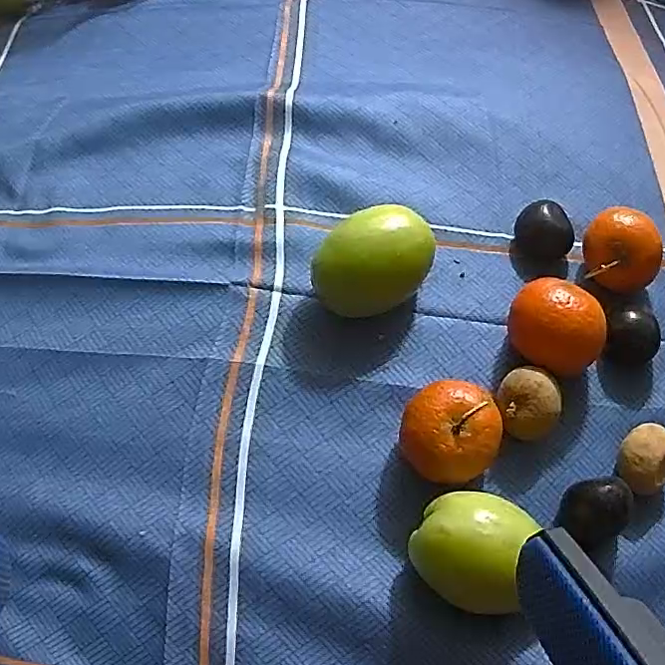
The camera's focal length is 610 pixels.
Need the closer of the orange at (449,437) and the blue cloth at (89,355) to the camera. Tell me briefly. The orange, I think.
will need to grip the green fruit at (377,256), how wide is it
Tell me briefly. Best guess: 0.051 m.
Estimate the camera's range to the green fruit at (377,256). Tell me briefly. That's 0.223 m.
